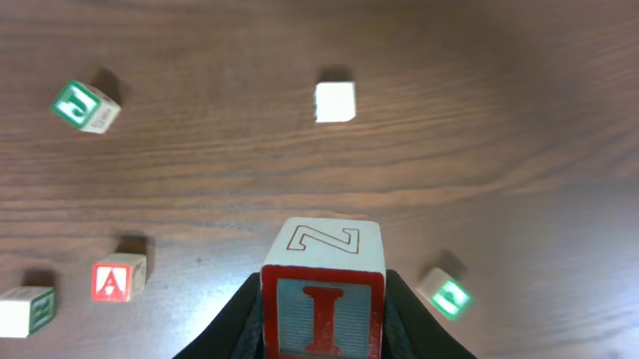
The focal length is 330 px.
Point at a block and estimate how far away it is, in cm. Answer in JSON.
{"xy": [322, 274], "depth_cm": 7.6}
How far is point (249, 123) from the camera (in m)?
0.297
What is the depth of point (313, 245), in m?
0.088
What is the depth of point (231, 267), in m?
0.302
